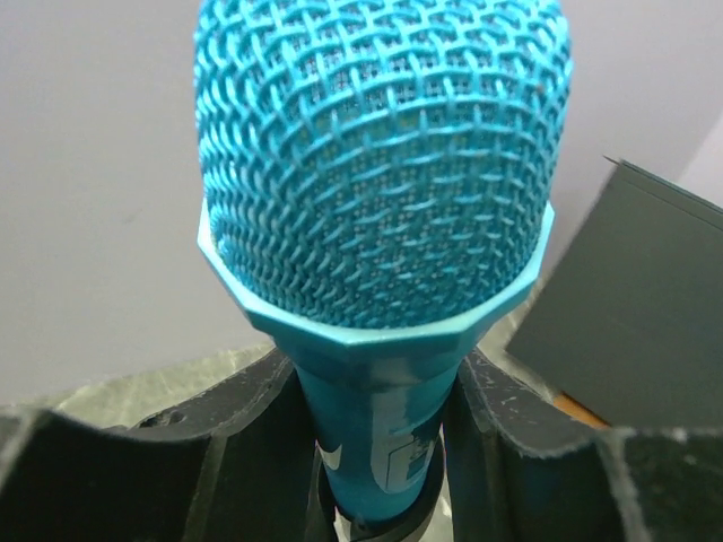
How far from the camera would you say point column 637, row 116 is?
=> 679 mm
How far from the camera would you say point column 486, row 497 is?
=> 69 mm
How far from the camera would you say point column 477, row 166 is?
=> 61 mm
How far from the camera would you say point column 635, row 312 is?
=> 563 mm
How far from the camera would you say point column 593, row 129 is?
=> 662 mm
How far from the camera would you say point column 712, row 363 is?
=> 522 mm
